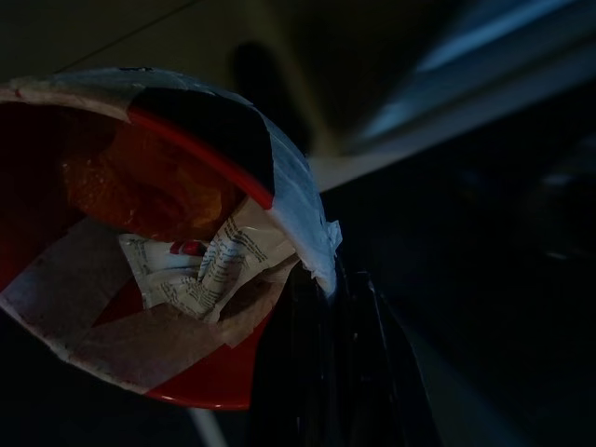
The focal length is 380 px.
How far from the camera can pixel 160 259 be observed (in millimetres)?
156

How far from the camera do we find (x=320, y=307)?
0.081 metres

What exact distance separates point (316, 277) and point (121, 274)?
0.121 metres

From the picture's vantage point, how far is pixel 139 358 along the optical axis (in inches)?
6.14

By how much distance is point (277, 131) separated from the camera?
104mm

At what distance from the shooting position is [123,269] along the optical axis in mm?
172

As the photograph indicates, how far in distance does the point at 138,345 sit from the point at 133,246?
4.2cm

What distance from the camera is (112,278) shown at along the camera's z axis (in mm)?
168

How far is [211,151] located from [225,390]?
11.3 cm

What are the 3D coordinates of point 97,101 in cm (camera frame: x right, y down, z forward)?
(-3.9, -2.3, 7.2)

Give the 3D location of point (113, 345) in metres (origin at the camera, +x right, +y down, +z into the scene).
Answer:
(-0.078, 0.051, 0.156)

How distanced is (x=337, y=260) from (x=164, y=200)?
3.35 inches

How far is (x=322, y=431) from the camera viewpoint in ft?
0.240

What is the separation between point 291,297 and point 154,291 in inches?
3.70

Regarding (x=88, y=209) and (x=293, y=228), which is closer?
(x=293, y=228)

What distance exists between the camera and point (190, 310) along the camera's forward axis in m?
0.154

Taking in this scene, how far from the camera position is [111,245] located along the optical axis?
6.73 inches

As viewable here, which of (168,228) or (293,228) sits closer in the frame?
(293,228)

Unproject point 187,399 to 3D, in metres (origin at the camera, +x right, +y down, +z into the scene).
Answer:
(-0.044, 0.069, 0.148)

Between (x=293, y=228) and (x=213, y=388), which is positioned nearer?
(x=293, y=228)

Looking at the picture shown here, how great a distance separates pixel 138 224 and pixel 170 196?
16mm
